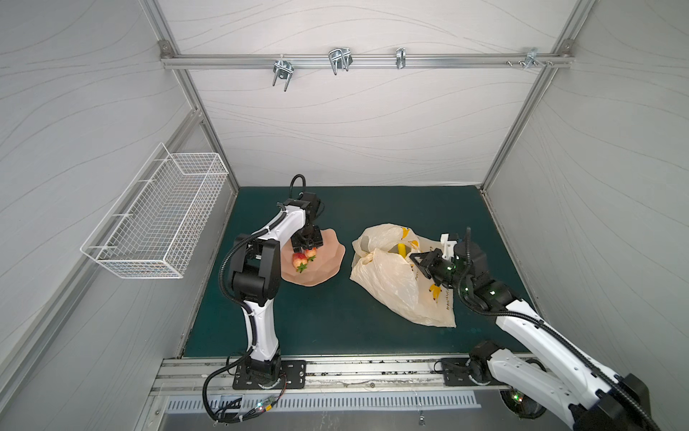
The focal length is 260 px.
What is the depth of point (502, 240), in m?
1.08
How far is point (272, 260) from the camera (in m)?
0.53
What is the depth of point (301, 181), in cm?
87.7
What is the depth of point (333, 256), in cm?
97.8
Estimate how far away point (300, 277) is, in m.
0.93
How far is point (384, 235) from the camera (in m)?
0.93
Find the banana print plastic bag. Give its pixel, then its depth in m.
(383, 263), 0.764 m
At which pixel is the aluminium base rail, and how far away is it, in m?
(413, 375), 0.764 m
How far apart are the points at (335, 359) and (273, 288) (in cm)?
38.3
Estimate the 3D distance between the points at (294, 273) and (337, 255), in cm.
16.7
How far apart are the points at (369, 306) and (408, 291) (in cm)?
17.5
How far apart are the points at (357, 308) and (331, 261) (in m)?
0.19
